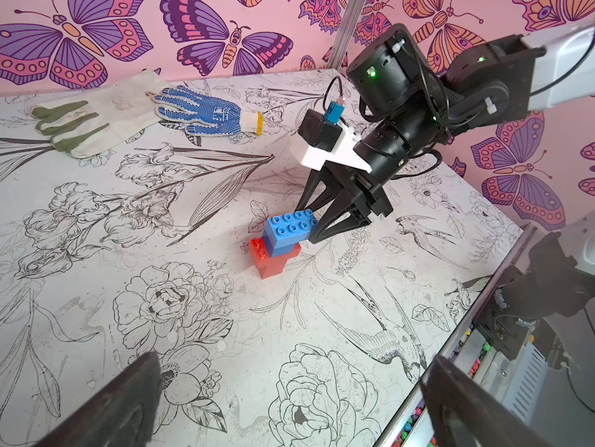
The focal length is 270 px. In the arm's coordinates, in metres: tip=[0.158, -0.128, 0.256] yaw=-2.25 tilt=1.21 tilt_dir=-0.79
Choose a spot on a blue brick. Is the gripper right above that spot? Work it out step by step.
Blue brick: at (287, 229)
Spot straight below the gripper: (229, 436)
Error right in the picture ~ 0.032 m
Error up in the picture ~ 0.182 m
Picture right, in the arm's axes = (cos(yaw), sin(yaw)) = (cos(-2.25), sin(-2.25)) = (-0.628, -0.778)
Picture up, in the arm's axes = (-sin(yaw), cos(yaw)) = (0.778, -0.628)
Move = error right * picture right + error up * picture up = 0.032 * (-0.628, -0.778) + 0.182 * (0.778, -0.628) = (0.121, -0.139) m
New position = tip + move = (0.158, -0.128) + (0.121, -0.139) = (0.279, -0.267) m
Distance to move = sqrt(0.121**2 + (-0.139)**2) = 0.184 m
Lined up (within 0.02 m)? 0.184 >= 0.02, so no
